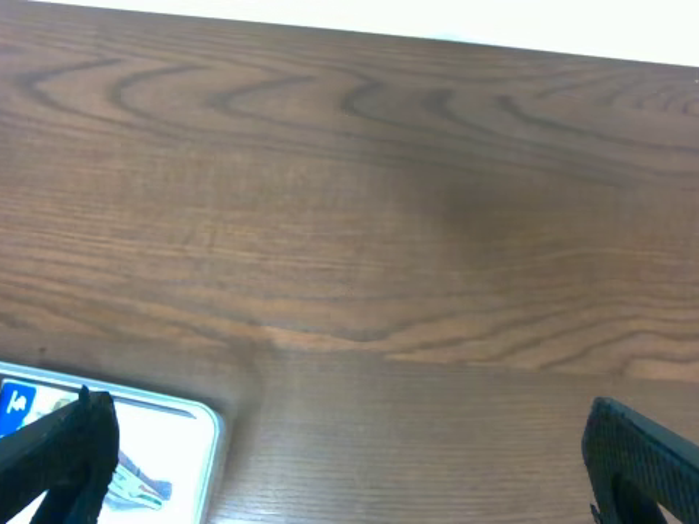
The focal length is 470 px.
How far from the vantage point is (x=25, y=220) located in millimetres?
445

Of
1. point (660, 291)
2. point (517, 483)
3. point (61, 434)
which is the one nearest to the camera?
point (61, 434)

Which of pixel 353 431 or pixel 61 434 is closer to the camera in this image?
pixel 61 434

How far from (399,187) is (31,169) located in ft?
1.19

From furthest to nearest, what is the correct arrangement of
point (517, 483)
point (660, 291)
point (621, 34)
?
point (621, 34)
point (660, 291)
point (517, 483)

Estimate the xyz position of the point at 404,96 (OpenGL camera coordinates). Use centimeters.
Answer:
(5.8, 17.5, -49.8)

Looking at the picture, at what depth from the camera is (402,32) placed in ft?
1.69

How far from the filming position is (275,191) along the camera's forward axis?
0.46m

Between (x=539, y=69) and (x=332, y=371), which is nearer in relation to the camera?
(x=332, y=371)

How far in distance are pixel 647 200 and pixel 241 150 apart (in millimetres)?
415

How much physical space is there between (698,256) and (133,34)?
0.63 meters

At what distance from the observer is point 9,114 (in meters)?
0.47

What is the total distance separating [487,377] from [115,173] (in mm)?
403

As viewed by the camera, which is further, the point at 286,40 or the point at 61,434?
the point at 286,40

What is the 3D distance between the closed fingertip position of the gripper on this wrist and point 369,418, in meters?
0.33

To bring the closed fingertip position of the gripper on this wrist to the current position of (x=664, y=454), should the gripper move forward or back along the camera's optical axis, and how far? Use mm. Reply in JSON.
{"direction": "back", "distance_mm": 23}

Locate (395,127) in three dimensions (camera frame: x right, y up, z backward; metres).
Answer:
(0.047, 0.139, -0.488)

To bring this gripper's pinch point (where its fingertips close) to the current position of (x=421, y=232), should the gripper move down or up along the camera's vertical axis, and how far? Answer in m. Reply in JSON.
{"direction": "up", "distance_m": 0.063}

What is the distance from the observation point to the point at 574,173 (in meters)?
0.48

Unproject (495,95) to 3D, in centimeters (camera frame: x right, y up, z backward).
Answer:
(15.6, 17.8, -50.3)

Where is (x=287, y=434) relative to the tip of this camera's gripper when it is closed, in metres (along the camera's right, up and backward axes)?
(-0.053, -0.114, -0.310)

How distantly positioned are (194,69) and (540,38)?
375 millimetres

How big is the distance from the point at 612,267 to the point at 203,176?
16.13 inches

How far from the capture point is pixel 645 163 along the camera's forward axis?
0.49m

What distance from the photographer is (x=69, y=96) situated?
1.581 ft

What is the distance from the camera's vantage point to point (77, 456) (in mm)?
82

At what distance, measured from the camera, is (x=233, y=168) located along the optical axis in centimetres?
46.8
